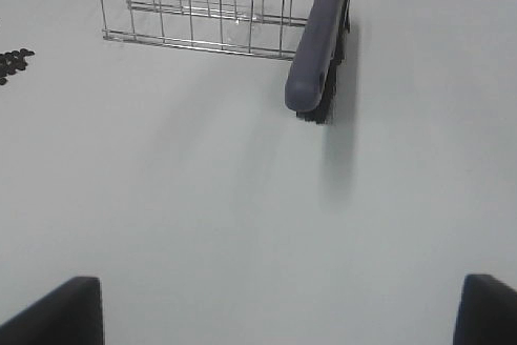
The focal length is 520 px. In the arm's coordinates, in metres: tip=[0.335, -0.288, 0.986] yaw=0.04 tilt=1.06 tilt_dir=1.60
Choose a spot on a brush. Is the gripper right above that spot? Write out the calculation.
Brush: at (318, 41)
Spot straight below the gripper: below the picture
Offset right in the picture: about 0.043 m
Offset up in the picture: about 0.321 m
Picture right, in the arm's axes = (cos(yaw), sin(yaw)) = (cos(0.04), sin(0.04)) = (0.999, 0.040)
Picture up, in the arm's axes = (-sin(yaw), cos(yaw)) = (-0.040, 0.999)
Move = offset right * picture right + offset up * picture up = 0.043 * (0.999, 0.040) + 0.321 * (-0.040, 0.999) = (0.030, 0.322) m
Goal = tip + move = (0.335, -0.288) + (0.030, 0.322) = (0.365, 0.034) m
Distance to move = sqrt(0.030^2 + 0.322^2) = 0.323 m
Lined up (within 0.02 m)? 0.323 >= 0.02, so no
